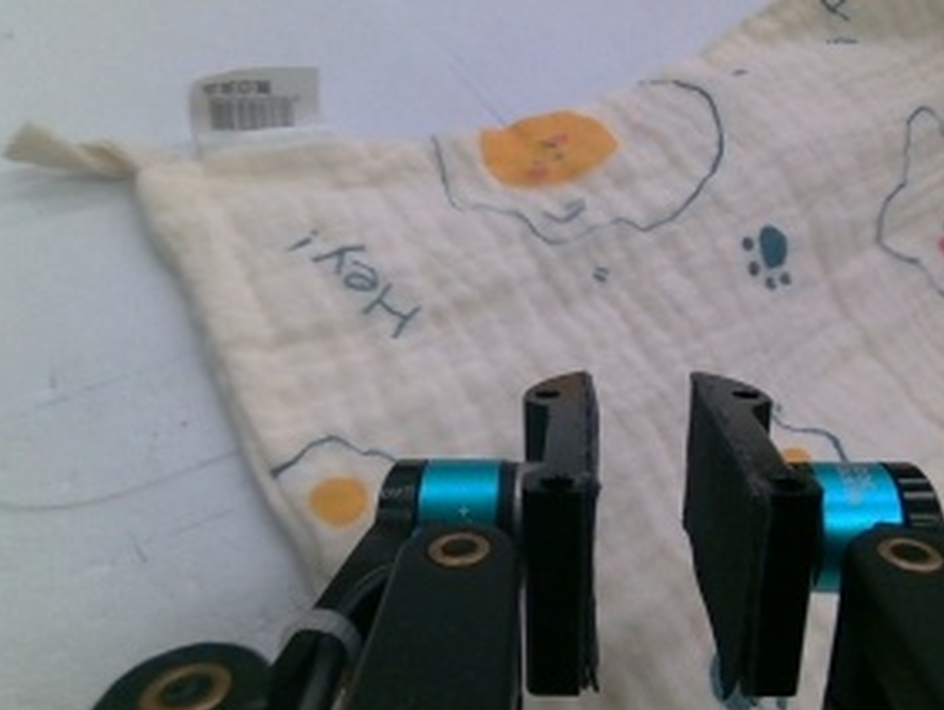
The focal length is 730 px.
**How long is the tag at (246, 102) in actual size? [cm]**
3.1

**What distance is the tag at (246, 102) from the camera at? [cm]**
18.5

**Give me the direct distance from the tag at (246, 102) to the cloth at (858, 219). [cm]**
17.0

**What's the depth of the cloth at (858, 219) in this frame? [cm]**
21.1

